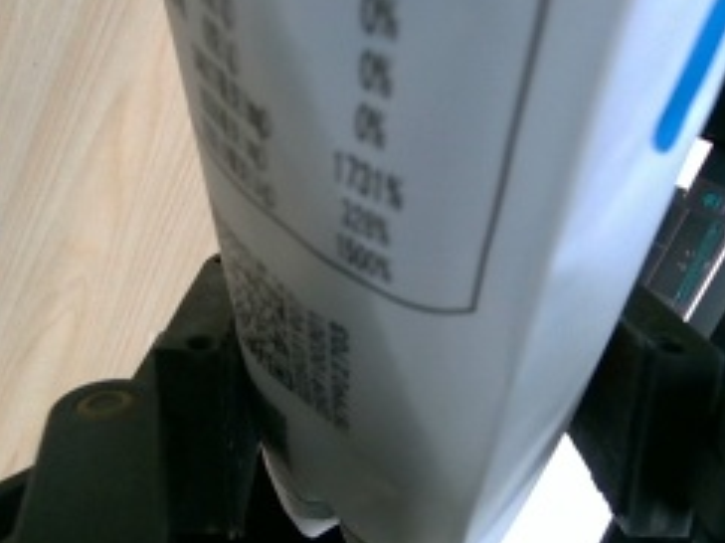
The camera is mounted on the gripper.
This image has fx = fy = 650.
Taking depth into account, pixel column 64, row 207 and pixel column 383, row 526 are 0.186 meters apart.
Taking depth into account, pixel column 141, row 517 and pixel column 153, row 204 are 0.233 meters apart.
Of the two, pixel column 153, row 204 and pixel column 64, row 207, the farther is pixel column 153, row 204.
The estimated depth of pixel column 141, row 517 from the camera is 0.055 meters.
How much farther pixel column 43, row 392 is than pixel column 383, row 526 from the camera: 0.181 meters.
The distance of pixel column 73, row 457 from pixel column 64, row 275 is about 0.197 meters.
In the comparison between pixel column 64, row 275 and pixel column 73, row 457, the closer to the camera is pixel column 73, row 457.
